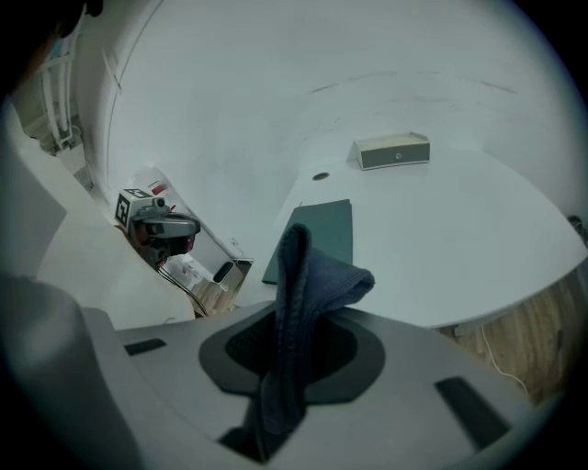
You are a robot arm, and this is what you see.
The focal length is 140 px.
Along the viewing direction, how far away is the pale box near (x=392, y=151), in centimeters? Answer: 33.2 cm.
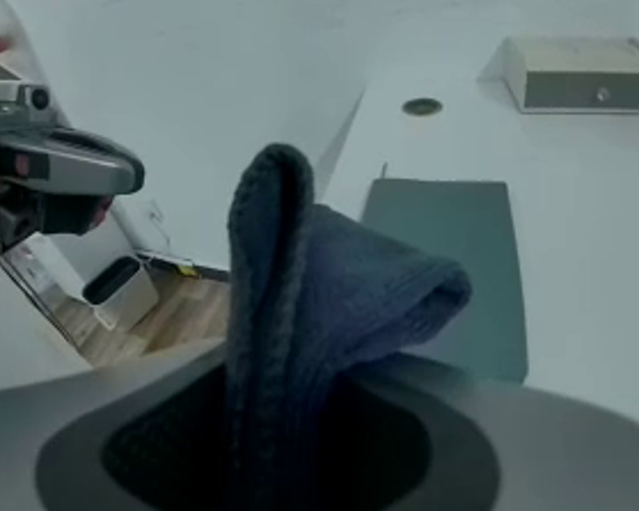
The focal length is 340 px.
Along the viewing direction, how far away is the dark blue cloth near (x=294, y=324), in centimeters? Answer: 8.7 cm.
